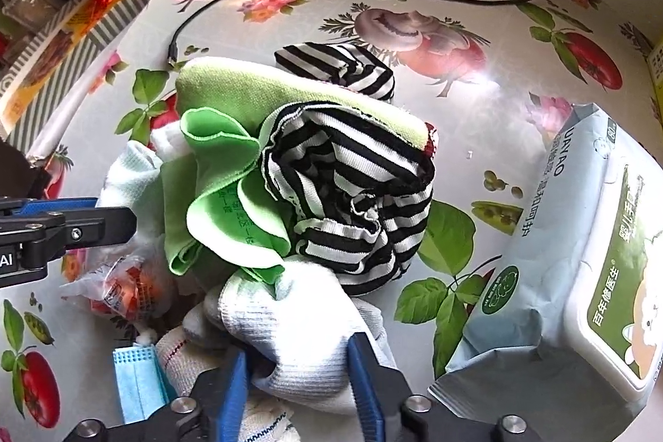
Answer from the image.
Input: teleop here, will the black-and-white striped cloth at column 357, row 186 fit between the pads at 3 cm open? Reply YES or NO.
Output: NO
Input: Range to the black-and-white striped cloth at column 357, row 186? Reply in plain English.
Output: The camera is 11.7 cm from the black-and-white striped cloth at column 357, row 186.
